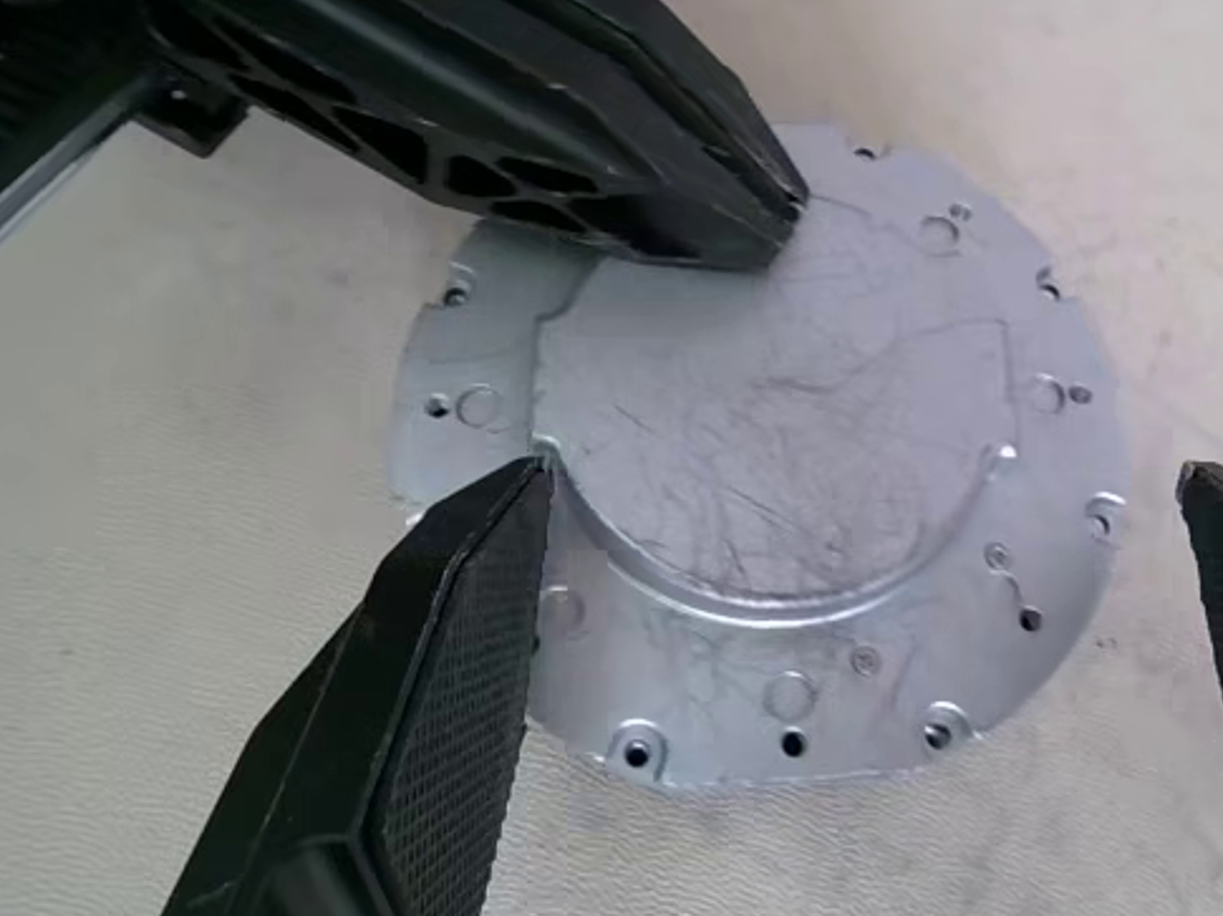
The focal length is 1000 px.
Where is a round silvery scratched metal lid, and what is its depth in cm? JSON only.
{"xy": [846, 463], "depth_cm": 11.6}
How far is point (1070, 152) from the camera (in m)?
0.20
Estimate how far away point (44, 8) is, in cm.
11.1
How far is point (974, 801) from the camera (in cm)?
14.3
